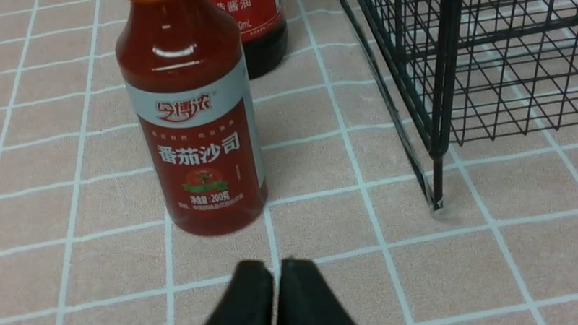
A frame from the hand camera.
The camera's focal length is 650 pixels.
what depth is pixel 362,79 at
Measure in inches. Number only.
15.0
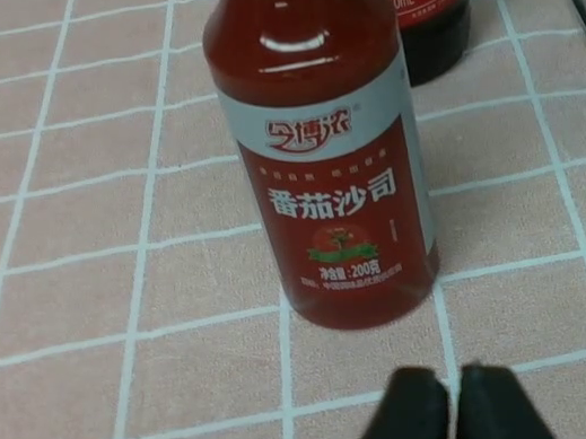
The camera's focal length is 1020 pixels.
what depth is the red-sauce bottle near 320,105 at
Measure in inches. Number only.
9.9
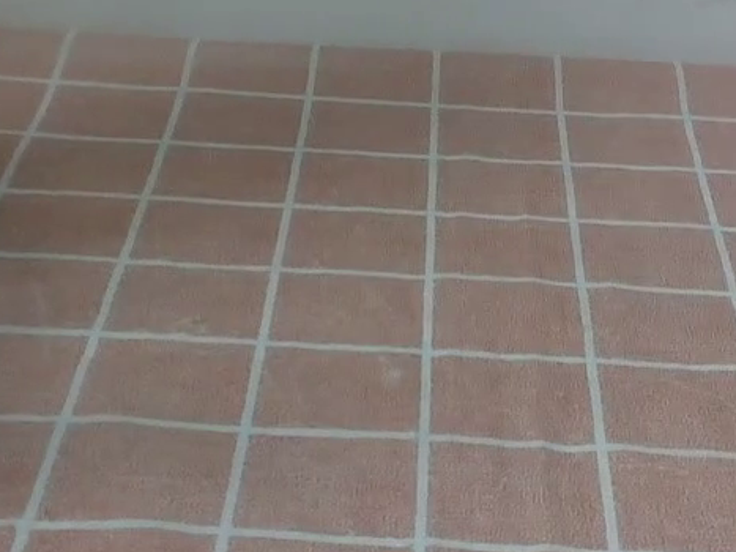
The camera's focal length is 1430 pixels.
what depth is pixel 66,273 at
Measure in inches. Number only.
17.5
